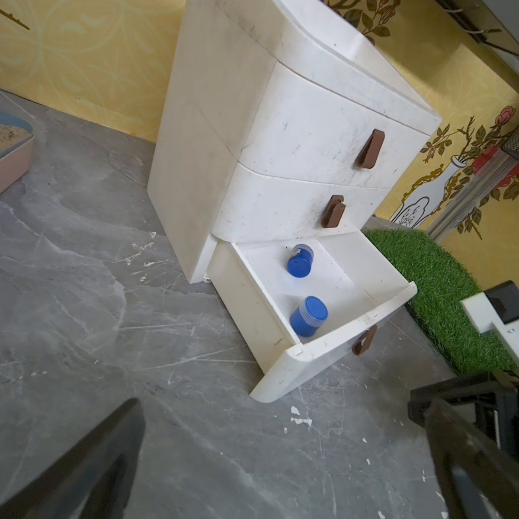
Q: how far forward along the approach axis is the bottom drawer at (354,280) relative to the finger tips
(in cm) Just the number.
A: 34.5
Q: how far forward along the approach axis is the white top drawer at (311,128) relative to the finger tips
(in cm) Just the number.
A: 19.3
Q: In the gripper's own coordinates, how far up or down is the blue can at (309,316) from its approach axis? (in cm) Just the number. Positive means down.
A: 12.4
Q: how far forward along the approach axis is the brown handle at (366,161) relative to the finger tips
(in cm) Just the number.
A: 24.4
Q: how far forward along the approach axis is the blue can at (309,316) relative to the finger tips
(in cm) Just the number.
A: 20.3
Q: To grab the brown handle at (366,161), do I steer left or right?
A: right
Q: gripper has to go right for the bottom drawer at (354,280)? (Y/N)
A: Y
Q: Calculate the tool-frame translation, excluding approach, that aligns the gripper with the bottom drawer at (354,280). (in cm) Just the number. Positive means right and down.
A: [12.2, 16.7]
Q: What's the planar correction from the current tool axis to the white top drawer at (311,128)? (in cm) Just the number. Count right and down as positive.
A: [2.5, -6.5]
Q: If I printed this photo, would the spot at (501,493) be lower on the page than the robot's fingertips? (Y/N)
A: Y
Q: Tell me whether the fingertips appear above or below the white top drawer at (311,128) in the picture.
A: below
